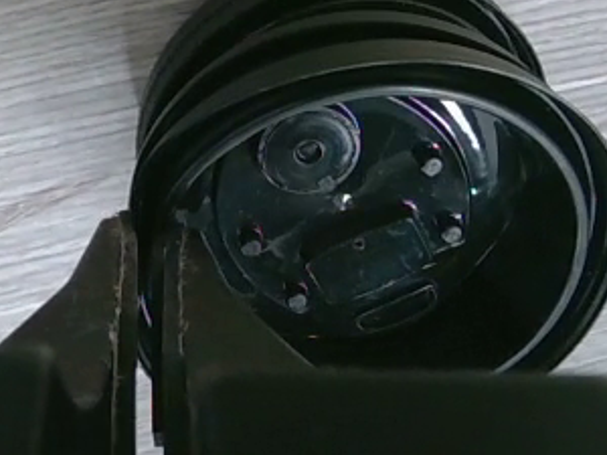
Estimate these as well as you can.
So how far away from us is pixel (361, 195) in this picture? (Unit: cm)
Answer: In this image, the depth of pixel (361, 195) is roughly 14.9cm.
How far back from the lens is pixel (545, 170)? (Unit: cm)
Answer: The distance between the lens and pixel (545, 170) is 14.5cm.
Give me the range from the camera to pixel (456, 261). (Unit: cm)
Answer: The distance between the lens and pixel (456, 261) is 16.0cm.
